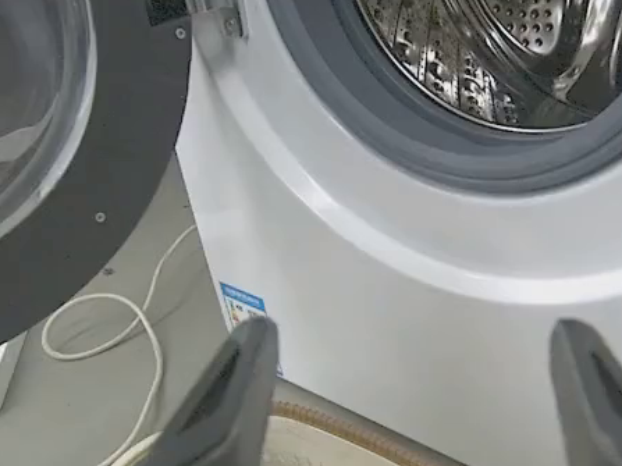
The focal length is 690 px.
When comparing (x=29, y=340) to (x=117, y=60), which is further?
(x=29, y=340)

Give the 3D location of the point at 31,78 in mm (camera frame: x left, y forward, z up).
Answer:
(178, 476, 98)

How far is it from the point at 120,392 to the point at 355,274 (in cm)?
40.4

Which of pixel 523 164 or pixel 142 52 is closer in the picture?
pixel 523 164

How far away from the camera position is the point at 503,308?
19.53 inches

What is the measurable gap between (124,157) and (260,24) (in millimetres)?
150

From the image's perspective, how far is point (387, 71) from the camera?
56.5cm

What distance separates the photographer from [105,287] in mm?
1075

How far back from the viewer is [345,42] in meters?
0.564

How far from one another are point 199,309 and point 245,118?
0.436m

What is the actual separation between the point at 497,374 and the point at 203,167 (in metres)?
0.334

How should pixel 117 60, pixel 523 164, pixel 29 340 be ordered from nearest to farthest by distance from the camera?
pixel 523 164 → pixel 117 60 → pixel 29 340

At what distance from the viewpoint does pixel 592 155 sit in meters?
0.412

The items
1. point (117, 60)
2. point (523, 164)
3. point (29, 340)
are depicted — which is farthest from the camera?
point (29, 340)

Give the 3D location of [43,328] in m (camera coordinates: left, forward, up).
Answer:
(0.355, 0.960, -0.130)

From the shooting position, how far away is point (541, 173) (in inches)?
17.53

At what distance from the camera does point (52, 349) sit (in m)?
0.957

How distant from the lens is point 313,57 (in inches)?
21.32

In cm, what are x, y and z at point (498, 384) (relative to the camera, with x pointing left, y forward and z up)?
(-15.2, 53.7, -12.2)

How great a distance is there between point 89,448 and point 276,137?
42.2 cm

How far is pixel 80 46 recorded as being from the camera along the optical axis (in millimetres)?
484

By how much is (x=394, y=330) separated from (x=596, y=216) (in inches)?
8.70
